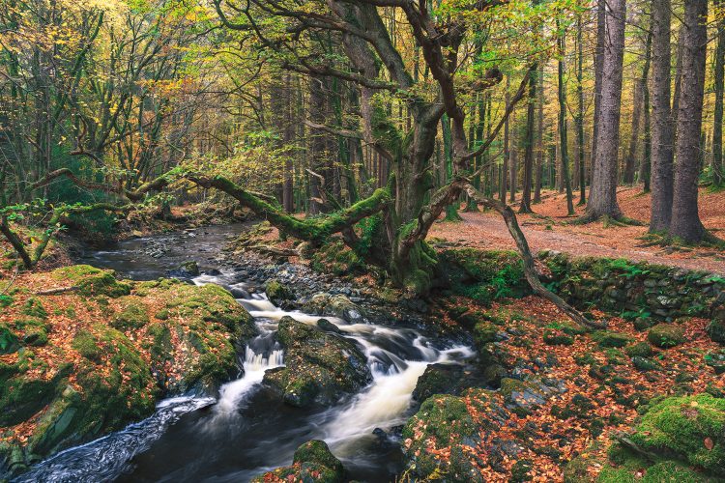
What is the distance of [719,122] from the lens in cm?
1641

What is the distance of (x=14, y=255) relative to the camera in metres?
9.75

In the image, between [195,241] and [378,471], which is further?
[195,241]

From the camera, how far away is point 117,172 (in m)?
6.84

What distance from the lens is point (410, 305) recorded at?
10930 mm

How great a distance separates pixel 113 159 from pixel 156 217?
15.0ft

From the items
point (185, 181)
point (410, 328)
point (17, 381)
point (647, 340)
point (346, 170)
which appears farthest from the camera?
point (346, 170)

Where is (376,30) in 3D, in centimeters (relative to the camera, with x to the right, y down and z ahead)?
(33, -496, 897)

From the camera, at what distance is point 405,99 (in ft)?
28.0

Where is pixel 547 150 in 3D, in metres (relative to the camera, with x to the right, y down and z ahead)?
(16.50, -8.14, 34.03)

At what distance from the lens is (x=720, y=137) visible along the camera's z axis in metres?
16.3

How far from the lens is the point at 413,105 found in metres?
8.97

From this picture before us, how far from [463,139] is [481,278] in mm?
4260

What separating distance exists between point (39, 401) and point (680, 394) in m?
8.63

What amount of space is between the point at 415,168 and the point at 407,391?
527 centimetres

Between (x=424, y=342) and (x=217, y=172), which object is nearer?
(x=217, y=172)

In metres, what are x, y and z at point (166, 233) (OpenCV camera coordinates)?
(-12.14, -0.51, 23.67)

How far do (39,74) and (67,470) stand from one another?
40.1ft

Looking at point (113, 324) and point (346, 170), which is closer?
point (113, 324)

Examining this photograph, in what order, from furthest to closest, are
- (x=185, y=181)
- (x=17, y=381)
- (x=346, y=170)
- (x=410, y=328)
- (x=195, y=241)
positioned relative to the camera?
(x=195, y=241)
(x=346, y=170)
(x=410, y=328)
(x=185, y=181)
(x=17, y=381)

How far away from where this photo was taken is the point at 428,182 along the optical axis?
10195 mm

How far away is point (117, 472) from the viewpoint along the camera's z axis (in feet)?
16.5

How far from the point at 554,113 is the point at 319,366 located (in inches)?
1322
